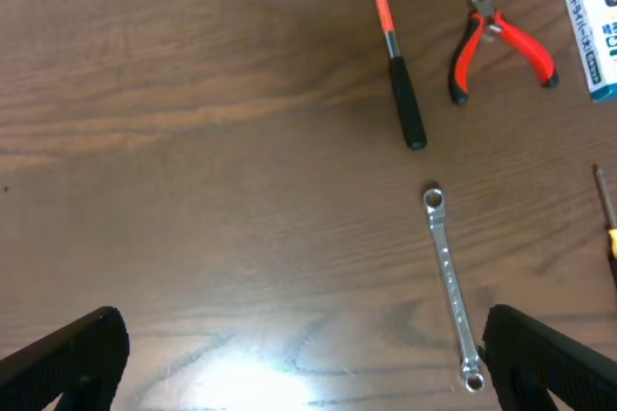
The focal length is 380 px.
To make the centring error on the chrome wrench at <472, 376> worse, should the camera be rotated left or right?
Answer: left
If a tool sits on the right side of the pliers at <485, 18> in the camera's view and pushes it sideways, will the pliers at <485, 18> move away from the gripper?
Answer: no
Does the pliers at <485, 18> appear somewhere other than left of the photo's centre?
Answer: yes
